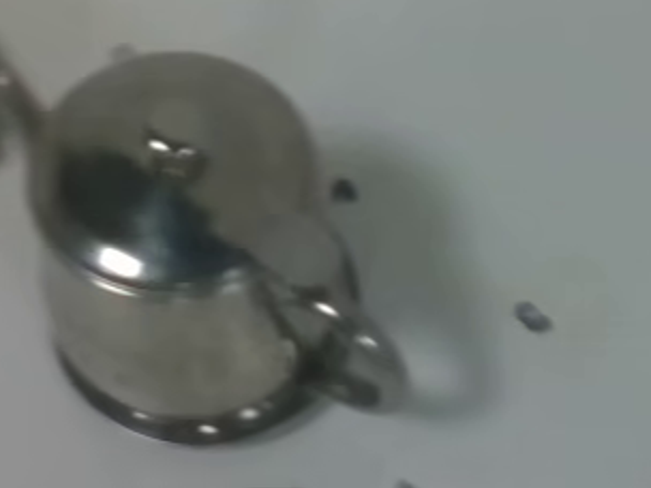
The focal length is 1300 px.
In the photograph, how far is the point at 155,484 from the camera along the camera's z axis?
1.278ft

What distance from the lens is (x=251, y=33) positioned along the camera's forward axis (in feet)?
1.529

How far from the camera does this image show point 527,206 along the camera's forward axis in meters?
0.431

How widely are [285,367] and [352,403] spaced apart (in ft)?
0.073

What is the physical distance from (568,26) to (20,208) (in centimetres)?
20.0

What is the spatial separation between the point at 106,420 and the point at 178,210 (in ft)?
0.332

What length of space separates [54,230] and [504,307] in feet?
0.494

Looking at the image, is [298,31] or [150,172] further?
[298,31]

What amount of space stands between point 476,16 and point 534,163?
2.56 inches

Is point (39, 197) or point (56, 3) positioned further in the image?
point (56, 3)

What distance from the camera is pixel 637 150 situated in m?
0.441

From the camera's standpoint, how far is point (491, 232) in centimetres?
42.7

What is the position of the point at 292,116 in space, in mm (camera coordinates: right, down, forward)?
(-9, -34, 345)

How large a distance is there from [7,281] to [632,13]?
0.237 m

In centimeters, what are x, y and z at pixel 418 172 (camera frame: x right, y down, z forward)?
(3.1, -2.4, 43.8)

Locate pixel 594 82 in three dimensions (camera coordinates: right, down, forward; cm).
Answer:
(9.5, -5.7, 45.4)

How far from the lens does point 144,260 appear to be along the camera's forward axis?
324 millimetres

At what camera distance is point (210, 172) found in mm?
327

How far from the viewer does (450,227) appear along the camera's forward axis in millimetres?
427

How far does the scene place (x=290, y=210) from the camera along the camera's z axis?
13.09 inches
